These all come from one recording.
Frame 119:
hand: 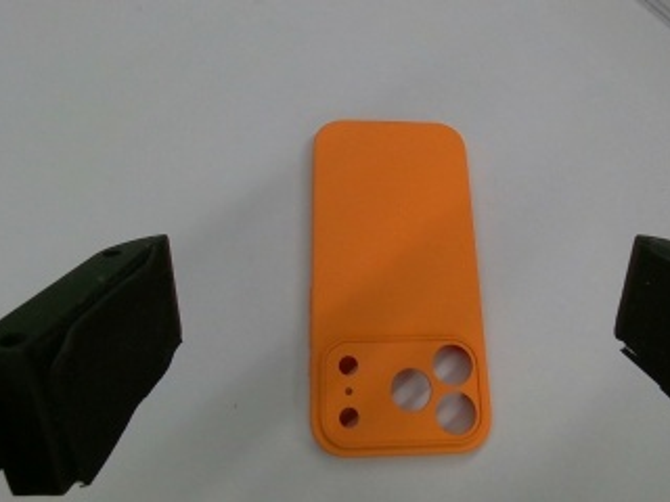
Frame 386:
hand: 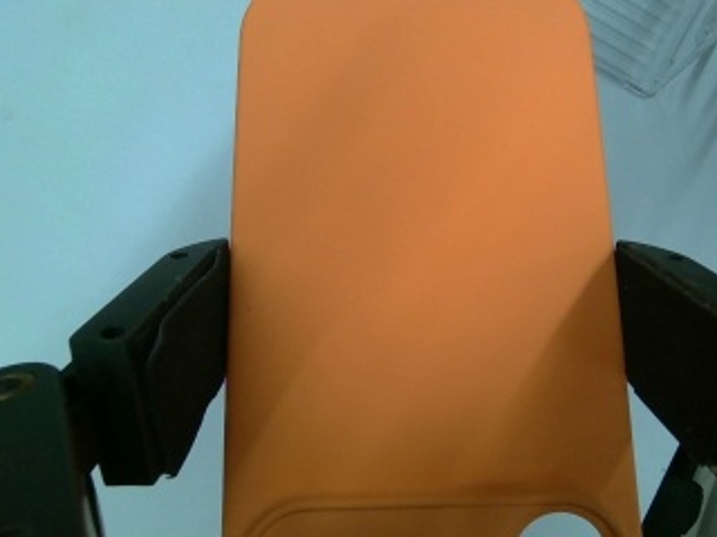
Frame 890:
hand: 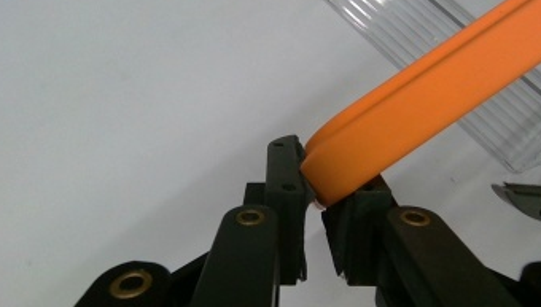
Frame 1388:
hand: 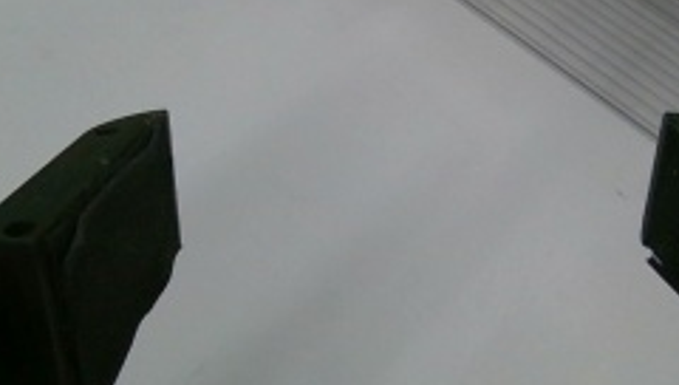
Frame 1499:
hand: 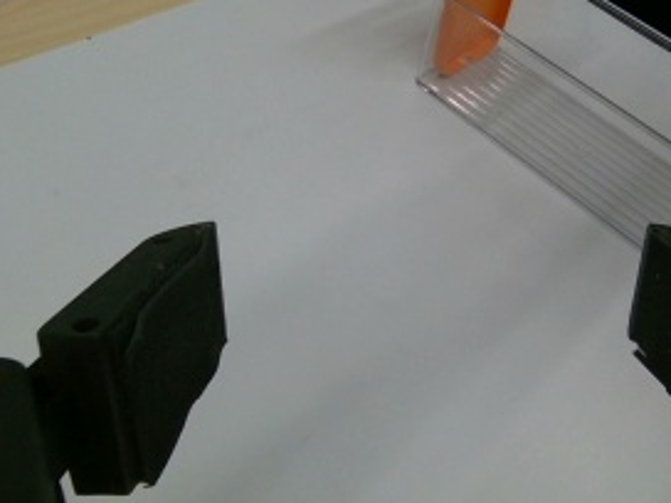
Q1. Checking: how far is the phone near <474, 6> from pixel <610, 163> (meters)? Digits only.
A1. 0.146

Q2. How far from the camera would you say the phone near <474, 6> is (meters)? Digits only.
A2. 0.359

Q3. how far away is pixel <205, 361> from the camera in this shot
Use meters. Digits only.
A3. 0.094

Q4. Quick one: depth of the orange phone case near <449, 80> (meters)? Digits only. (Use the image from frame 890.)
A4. 0.083

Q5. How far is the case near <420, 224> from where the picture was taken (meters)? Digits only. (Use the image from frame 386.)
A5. 0.087

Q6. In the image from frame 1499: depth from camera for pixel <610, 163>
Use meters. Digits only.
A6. 0.362

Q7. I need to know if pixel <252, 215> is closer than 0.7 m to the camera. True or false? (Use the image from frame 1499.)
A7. true

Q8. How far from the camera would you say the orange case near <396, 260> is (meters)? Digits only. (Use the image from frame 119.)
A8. 0.202

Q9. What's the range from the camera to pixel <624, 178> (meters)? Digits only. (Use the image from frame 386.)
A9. 0.241

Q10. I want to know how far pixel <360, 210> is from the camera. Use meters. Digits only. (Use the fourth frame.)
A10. 0.265

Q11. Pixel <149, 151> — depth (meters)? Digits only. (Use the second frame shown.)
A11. 0.243

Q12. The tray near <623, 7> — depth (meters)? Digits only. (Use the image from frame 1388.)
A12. 0.348

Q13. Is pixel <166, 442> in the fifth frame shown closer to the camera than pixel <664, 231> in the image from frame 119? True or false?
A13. true

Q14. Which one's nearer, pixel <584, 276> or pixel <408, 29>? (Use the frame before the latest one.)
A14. pixel <584, 276>

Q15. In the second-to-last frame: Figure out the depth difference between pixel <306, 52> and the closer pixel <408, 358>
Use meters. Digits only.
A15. 0.065

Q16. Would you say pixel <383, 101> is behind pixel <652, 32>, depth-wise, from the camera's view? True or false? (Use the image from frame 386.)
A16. false

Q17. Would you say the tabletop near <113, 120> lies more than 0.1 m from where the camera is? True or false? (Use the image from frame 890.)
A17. true

